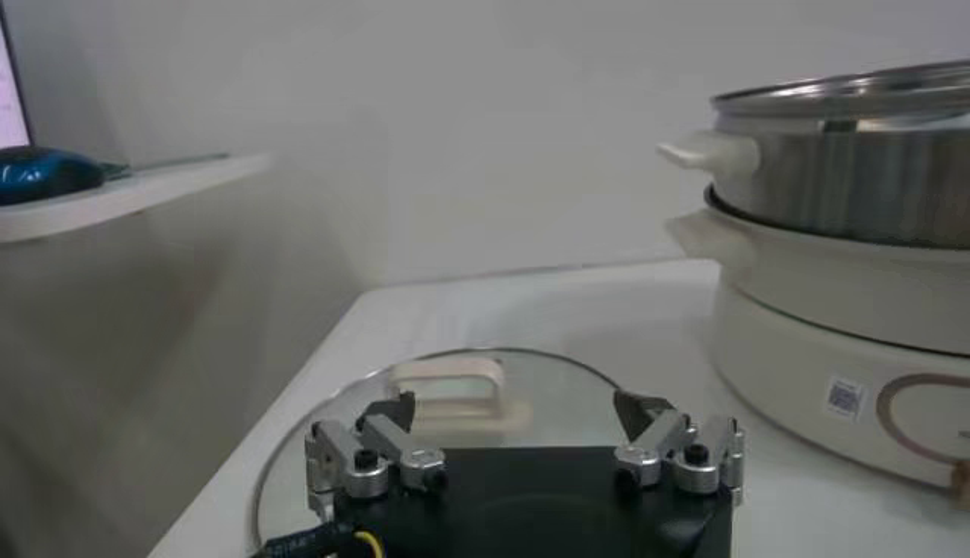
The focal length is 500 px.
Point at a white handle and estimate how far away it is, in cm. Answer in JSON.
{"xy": [722, 153], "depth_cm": 30.5}
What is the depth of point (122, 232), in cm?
70.8
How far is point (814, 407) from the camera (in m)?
0.303
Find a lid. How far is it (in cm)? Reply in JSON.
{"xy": [904, 99], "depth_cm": 22.5}
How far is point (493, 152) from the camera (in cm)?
65.1
